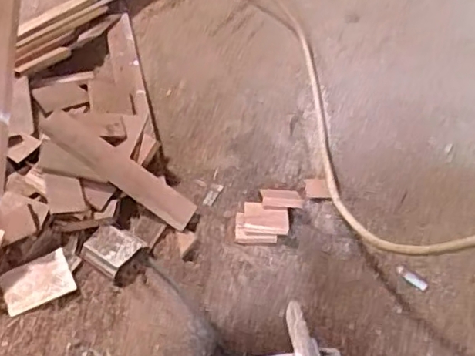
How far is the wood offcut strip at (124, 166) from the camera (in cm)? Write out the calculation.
Endpoints: (40, 114), (189, 222)
True size: about 20.5 cm
Apparent size = sqrt((189 - 40)^2 + (222 - 114)^2) = 184 px
Focal length: about 580 px
Distance = focal length * true size / apparent size = 580 * 20.5 / 184 = 64.6 cm
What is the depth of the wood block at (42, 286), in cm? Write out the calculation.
Endpoints: (3, 298), (70, 269)
True size: about 7.4 cm
Apparent size = sqrt((70 - 3)^2 + (298 - 269)^2) = 73 px
Distance = focal length * true size / apparent size = 580 * 7.4 / 73 = 58.8 cm
